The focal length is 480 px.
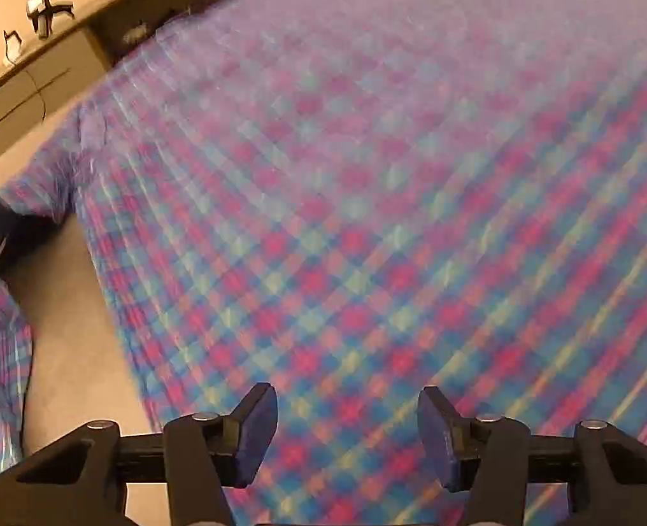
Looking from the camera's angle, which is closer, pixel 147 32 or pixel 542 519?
pixel 542 519

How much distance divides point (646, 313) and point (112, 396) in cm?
24.0

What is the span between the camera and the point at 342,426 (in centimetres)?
16.7

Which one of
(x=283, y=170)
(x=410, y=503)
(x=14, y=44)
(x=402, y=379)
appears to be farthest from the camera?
(x=14, y=44)

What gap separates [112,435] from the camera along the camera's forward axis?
8.6 centimetres

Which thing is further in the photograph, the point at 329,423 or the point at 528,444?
the point at 329,423

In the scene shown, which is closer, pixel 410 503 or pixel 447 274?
pixel 410 503

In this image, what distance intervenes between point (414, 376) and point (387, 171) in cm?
12.0

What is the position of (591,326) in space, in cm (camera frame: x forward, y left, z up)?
(15.9, -10.1, -2.3)

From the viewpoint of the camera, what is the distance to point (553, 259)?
184 mm

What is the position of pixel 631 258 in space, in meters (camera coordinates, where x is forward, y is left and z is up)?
(0.170, -0.128, 0.003)

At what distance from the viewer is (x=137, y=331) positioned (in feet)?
0.77

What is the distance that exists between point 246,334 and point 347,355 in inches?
1.96

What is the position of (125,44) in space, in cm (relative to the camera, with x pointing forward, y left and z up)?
(152.7, 73.5, 80.6)

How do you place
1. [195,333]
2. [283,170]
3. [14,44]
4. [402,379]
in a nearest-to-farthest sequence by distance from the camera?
[402,379] → [195,333] → [283,170] → [14,44]

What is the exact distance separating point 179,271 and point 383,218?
0.11 metres

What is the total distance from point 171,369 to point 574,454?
0.18 metres

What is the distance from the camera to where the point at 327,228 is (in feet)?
0.78

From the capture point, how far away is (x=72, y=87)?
1406 millimetres

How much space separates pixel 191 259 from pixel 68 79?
1.52m

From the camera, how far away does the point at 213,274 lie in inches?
9.56

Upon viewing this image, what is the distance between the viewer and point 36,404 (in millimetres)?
227

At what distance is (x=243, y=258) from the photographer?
0.24m
